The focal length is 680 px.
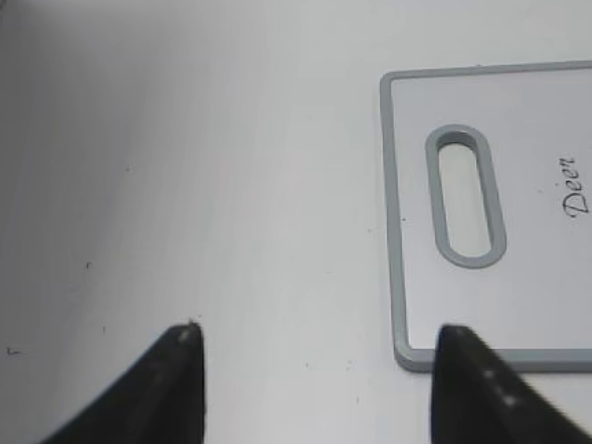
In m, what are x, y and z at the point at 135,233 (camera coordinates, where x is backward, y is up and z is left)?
(-0.418, -0.007, 0.099)

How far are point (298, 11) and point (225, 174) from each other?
175 mm

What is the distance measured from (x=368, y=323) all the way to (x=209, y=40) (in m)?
0.274

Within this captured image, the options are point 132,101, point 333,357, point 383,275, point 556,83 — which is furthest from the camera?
point 132,101

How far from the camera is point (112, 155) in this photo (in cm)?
46.1

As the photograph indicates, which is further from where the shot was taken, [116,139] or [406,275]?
[116,139]

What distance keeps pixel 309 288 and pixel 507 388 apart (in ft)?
0.948

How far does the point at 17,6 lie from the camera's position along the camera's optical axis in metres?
0.579

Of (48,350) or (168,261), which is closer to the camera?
(48,350)

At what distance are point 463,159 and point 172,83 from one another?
22.0 centimetres

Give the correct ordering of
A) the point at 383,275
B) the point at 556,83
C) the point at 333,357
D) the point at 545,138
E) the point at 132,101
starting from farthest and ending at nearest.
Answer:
the point at 132,101, the point at 556,83, the point at 545,138, the point at 383,275, the point at 333,357

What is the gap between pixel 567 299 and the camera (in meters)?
0.357

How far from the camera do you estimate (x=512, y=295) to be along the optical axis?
1.186 ft

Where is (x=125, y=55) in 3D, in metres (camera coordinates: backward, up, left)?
(-0.524, 0.129, 0.132)

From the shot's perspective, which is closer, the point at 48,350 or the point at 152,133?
the point at 48,350

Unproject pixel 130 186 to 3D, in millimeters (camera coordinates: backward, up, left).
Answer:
(-442, 23, 108)

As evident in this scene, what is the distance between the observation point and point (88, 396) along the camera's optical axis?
1.176 ft

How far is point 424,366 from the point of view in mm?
343

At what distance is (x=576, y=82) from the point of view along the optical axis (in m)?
0.451

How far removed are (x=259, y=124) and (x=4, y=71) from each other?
217 mm

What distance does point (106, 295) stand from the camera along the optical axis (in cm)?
39.4

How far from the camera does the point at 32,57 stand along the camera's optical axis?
21.07 inches

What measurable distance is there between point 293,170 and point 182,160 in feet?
0.251
